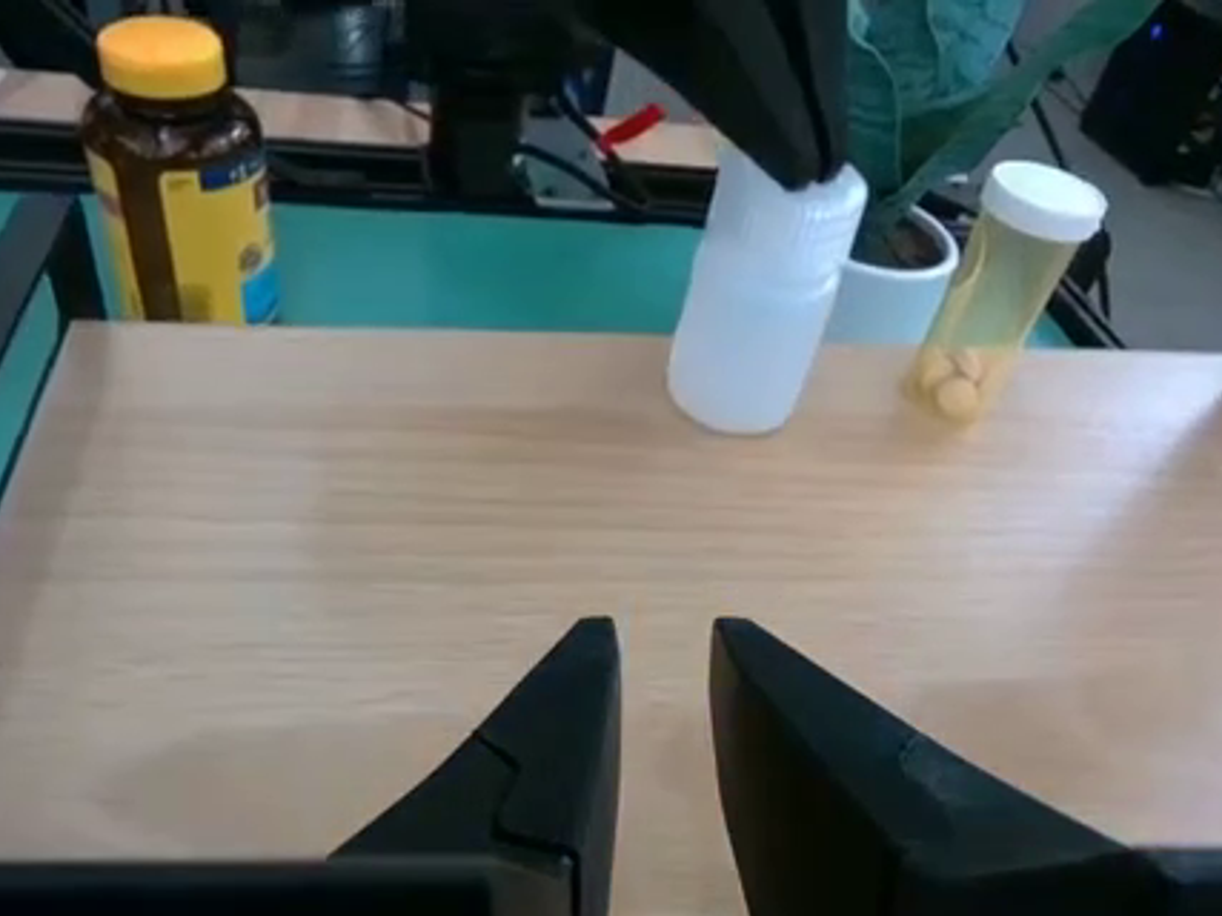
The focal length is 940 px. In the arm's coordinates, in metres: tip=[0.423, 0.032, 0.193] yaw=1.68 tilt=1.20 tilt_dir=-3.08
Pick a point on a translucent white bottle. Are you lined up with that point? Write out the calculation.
Translucent white bottle: pixel (745, 330)
Spot straight below the gripper: (624, 873)
Gap right in the picture ≈ 0.024 m
Gap up in the picture ≈ 0.113 m
Picture right, in the arm's axes = (cos(yaw), sin(yaw)) = (cos(1.68), sin(1.68)) = (-0.109, 0.994)
Picture up, in the arm's axes = (-sin(yaw), cos(yaw)) = (-0.994, -0.109)
Move = gap right * picture right + gap up * picture up = 0.024 * (-0.109, 0.994) + 0.113 * (-0.994, -0.109) = (-0.115, 0.012) m
Goal = tip + move = (0.423, 0.032) + (-0.115, 0.012) = (0.308, 0.044) m
Distance to move = sqrt((-0.115)^2 + 0.012^2) = 0.116 m
Lined up (within 0.02 m)? 0.116 >= 0.02, so no
